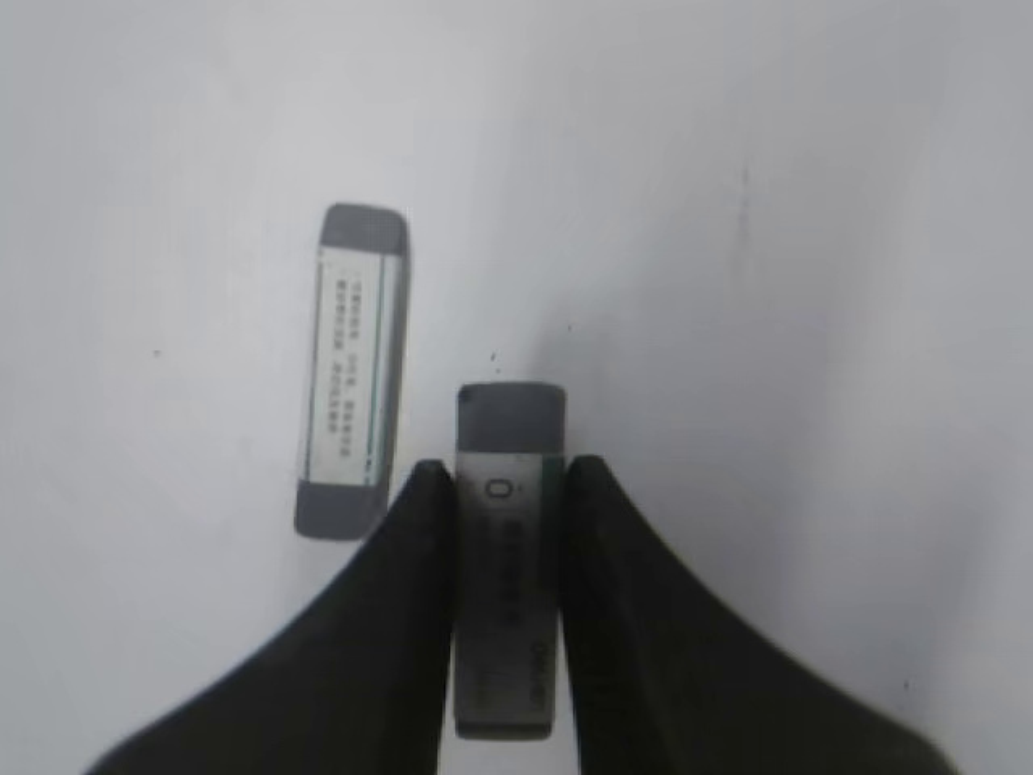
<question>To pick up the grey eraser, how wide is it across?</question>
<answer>~12 millimeters.</answer>
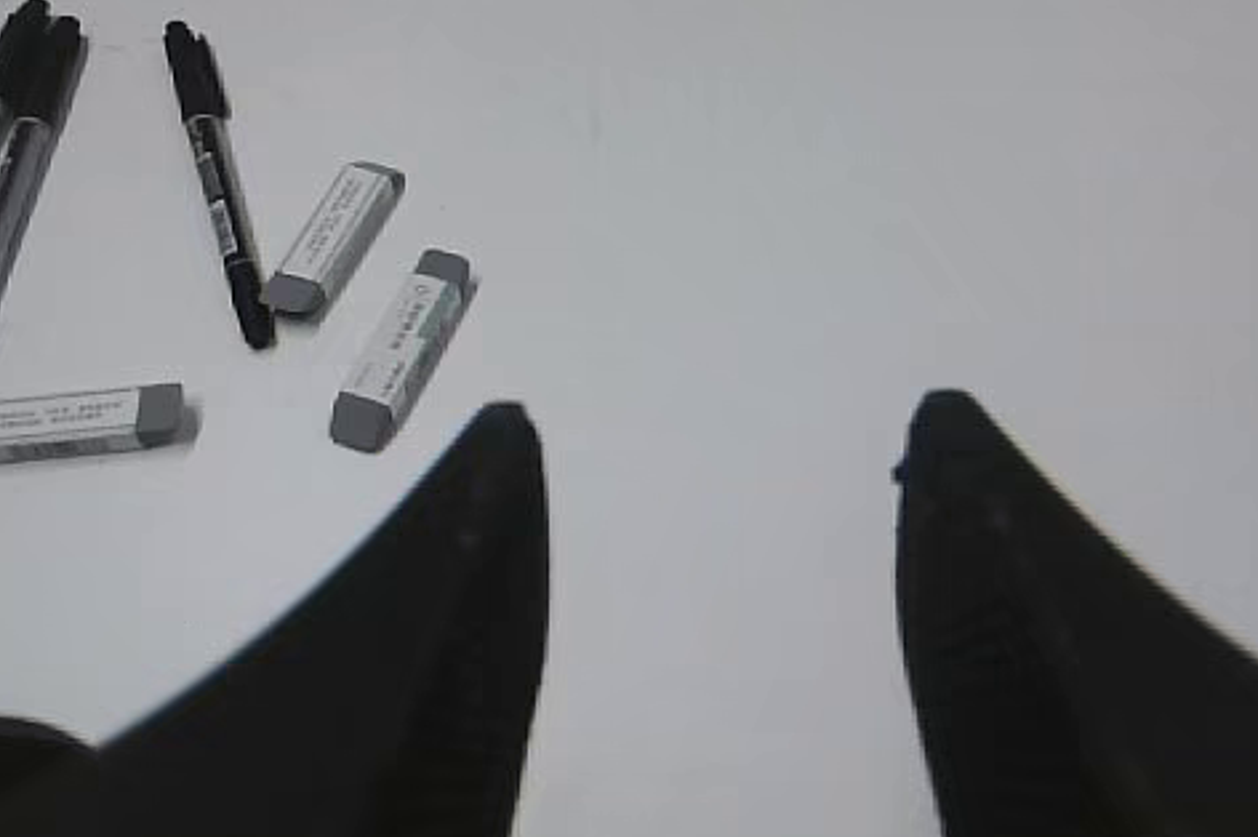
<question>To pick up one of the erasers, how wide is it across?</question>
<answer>~20 millimeters.</answer>
